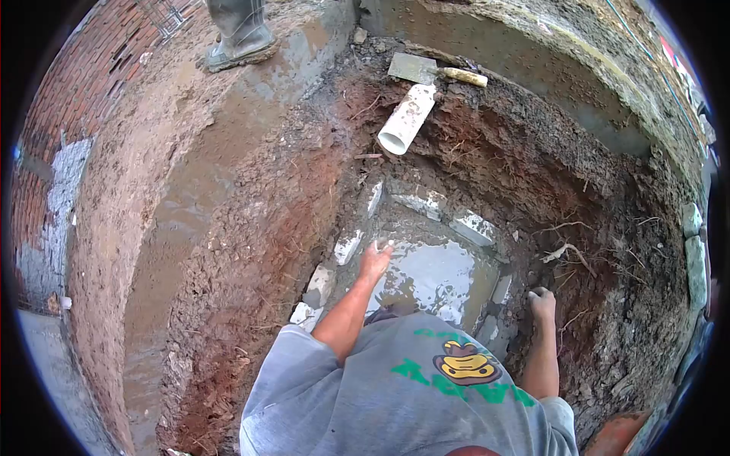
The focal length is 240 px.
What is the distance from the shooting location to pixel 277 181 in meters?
0.576

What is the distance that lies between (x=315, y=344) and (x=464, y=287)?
97.1cm

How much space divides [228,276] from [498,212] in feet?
3.577

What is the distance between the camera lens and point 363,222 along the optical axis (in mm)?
1096

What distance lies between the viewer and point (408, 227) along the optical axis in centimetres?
118.6

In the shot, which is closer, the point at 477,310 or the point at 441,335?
the point at 441,335

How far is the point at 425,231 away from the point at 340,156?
0.607 m

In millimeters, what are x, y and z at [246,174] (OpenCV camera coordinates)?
(-296, -129, 511)

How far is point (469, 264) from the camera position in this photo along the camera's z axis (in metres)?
1.128

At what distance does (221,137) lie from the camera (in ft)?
1.333

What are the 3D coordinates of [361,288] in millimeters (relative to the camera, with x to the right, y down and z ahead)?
(-13, 126, 477)

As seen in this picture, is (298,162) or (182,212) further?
(298,162)

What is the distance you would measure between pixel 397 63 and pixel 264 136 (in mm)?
438

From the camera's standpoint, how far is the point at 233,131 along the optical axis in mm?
430

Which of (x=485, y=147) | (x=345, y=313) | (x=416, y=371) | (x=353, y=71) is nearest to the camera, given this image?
(x=416, y=371)

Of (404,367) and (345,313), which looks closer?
(404,367)

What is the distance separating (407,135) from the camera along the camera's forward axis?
57.7cm

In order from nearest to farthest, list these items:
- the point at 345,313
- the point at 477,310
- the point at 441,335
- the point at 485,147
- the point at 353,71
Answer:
the point at 441,335 < the point at 345,313 < the point at 353,71 < the point at 485,147 < the point at 477,310

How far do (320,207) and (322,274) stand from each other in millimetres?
352

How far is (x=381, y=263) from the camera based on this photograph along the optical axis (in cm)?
52.5

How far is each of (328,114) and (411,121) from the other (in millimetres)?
244

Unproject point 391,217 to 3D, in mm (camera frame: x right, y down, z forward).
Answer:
(123, -52, 1205)

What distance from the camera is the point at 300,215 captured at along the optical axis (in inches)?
27.71
